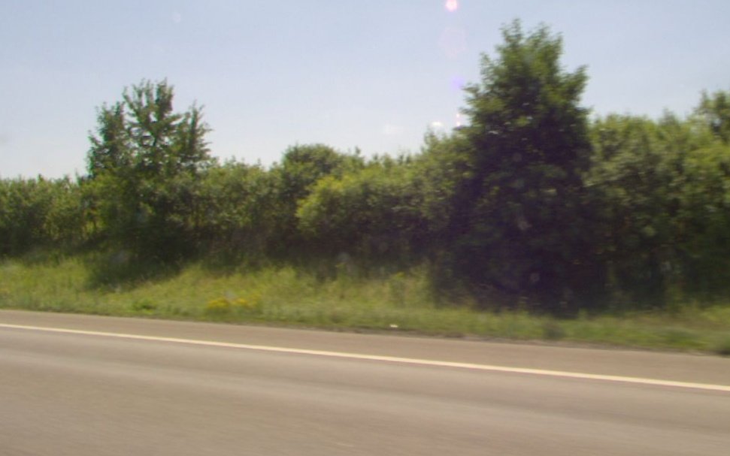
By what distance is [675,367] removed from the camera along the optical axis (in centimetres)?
958

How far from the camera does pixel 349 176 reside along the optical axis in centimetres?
2768

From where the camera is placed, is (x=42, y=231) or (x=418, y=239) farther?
(x=42, y=231)

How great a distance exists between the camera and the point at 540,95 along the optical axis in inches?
821

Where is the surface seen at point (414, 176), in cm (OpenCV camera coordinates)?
(179, -175, 2625)

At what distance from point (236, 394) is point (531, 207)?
1277 cm

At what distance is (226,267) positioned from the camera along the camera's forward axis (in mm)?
30030

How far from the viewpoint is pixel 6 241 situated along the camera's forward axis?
1717 inches

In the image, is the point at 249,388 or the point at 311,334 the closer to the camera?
the point at 249,388

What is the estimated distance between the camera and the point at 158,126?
1335 inches

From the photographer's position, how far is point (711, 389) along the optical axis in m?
8.03

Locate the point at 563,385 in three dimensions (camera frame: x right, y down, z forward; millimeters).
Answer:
(2358, 1793, 8520)

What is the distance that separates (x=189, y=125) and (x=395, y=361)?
26.9 m

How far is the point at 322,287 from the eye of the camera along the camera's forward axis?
2506 cm

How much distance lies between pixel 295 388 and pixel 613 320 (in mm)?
10162

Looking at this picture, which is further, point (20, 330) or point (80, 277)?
point (80, 277)

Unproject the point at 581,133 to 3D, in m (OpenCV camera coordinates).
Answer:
(6.23, -2.63, 20.67)

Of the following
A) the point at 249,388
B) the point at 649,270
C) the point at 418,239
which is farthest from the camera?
the point at 418,239

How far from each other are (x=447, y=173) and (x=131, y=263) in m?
16.6

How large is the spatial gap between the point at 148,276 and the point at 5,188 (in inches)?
657

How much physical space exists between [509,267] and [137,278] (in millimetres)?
17159

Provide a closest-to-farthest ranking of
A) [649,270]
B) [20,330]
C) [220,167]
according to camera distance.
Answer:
[20,330], [649,270], [220,167]

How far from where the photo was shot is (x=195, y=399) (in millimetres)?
7971
